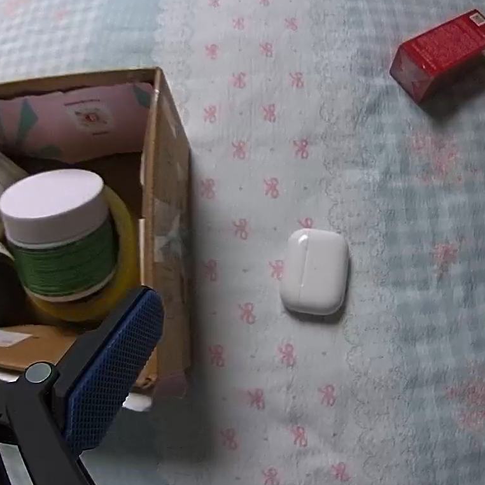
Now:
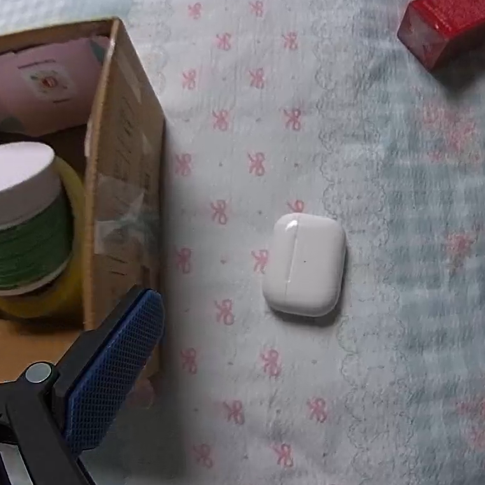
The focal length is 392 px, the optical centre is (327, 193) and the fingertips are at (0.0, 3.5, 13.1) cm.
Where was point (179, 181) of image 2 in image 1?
[205, 203]
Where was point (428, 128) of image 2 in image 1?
[416, 154]
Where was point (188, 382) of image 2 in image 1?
[216, 374]
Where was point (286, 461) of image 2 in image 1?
[301, 442]
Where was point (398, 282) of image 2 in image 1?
[392, 285]
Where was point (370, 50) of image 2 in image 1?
[366, 87]
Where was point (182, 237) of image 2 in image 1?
[208, 250]
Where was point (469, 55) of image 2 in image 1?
[452, 88]
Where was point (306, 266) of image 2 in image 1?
[317, 273]
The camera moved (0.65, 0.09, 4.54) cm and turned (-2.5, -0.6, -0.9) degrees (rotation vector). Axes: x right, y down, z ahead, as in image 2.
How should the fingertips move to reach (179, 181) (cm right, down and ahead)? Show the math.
Same point in image 1: (205, 203)
Lens distortion: too large to triangulate
Depth ≈ 23.3 cm
Right of the camera ≈ -9.2 cm
Down from the camera ≈ -0.8 cm
From the fingertips = (right, down, depth) - fingertips = (-9.2, -0.8, 23.3) - (0.0, 3.5, 13.1) = (-9.2, -4.3, 10.2) cm
Between the fingers? no
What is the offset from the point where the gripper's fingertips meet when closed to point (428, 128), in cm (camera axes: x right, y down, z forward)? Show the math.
Same point in image 1: (416, 154)
Lens distortion: too large to triangulate
Depth ≈ 26.2 cm
Right of the camera ≈ 6.9 cm
Down from the camera ≈ -4.5 cm
From the fingertips = (right, down, depth) - fingertips = (6.9, -4.5, 26.2) - (0.0, 3.5, 13.1) = (6.9, -8.0, 13.1) cm
Between the fingers? no
